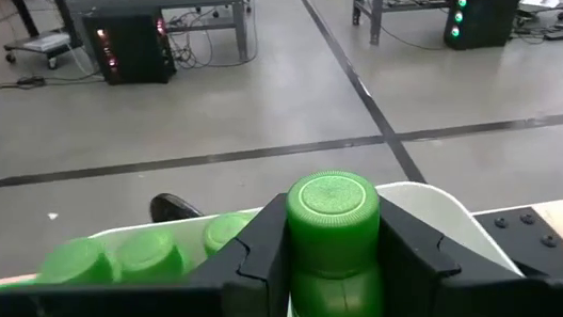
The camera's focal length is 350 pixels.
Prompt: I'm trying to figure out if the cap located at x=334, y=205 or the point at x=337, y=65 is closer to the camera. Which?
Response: the cap located at x=334, y=205

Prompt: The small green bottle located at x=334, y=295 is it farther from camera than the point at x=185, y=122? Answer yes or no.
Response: no

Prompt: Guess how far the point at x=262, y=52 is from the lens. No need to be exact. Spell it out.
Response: two hundred ninety-five centimetres

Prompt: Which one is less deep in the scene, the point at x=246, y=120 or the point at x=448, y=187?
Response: the point at x=448, y=187

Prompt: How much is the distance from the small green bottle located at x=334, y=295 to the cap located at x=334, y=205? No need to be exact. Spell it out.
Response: two centimetres

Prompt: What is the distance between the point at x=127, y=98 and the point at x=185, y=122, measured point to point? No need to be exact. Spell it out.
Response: fifty-eight centimetres

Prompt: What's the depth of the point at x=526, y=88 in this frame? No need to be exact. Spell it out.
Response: two hundred twenty-two centimetres

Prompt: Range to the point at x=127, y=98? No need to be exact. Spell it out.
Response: two hundred thirty-eight centimetres

